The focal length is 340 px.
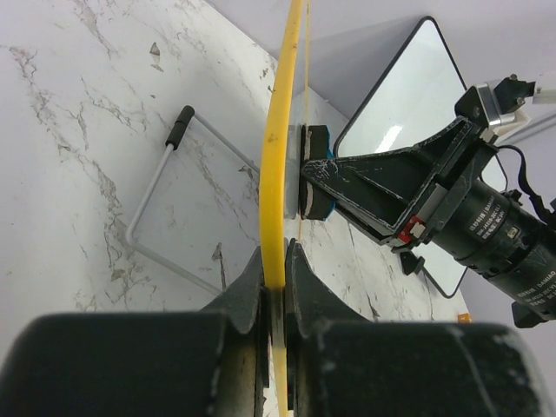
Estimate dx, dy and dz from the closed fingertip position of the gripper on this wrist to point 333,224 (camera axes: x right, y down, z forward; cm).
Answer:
(6.8, 0.1, 30.0)

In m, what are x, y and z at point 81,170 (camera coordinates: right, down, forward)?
(-0.128, -0.025, 0.213)

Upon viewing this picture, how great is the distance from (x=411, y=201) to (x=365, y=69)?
43.3 centimetres

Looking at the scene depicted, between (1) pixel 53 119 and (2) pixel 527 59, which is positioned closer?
(1) pixel 53 119

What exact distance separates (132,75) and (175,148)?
7.2 cm

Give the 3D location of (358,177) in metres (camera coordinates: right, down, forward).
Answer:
(0.055, -0.024, 0.250)

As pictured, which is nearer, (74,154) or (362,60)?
(74,154)

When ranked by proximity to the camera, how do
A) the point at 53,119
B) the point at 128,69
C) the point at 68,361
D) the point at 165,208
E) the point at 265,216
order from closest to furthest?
1. the point at 68,361
2. the point at 265,216
3. the point at 53,119
4. the point at 165,208
5. the point at 128,69

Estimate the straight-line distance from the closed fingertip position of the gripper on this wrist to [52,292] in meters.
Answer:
0.123

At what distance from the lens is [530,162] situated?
827 mm

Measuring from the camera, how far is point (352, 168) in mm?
253

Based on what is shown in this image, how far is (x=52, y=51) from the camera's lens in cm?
23.2

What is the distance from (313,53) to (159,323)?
1.888 ft

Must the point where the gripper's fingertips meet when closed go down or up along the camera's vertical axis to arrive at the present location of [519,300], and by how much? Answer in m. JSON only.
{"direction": "down", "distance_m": 0.047}

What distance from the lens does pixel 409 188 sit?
243 mm

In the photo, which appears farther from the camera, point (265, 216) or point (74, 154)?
point (74, 154)

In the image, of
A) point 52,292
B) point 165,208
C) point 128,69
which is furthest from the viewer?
point 128,69

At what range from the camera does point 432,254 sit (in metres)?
0.600

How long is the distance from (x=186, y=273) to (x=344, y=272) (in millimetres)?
234

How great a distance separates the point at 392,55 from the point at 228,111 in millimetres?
352

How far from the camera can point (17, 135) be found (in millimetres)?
193

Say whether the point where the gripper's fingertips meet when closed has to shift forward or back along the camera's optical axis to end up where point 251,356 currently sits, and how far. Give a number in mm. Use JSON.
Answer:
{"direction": "back", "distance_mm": 100}

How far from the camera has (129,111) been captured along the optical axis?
263mm

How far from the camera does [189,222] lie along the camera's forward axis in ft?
0.867

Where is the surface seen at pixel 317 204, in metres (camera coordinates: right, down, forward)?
(0.026, -0.004, 0.258)

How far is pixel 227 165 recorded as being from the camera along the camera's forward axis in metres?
0.329

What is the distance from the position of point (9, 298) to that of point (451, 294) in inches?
26.59
